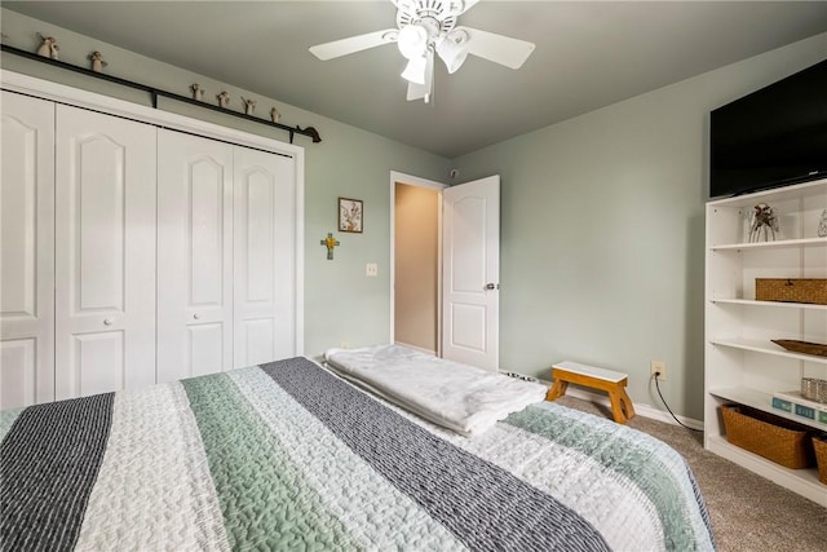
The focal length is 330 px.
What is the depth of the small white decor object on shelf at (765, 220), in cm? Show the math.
Edges: (763, 203), (763, 241)
Actual size: about 21.8 cm
Size in pixels = 241 - 203 = 38 px
Distance from the camera = focal length * actual size / size in pixels = 330 * 21.8 / 38 = 189.3 cm
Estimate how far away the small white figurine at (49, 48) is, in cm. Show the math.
Edges: (36, 50), (59, 54)
Actual size: about 12.6 cm
Size in pixels = sqrt((59 - 36)^2 + (54 - 50)^2) = 23 px
Distance from the camera = focal length * actual size / size in pixels = 330 * 12.6 / 23 = 180.8 cm
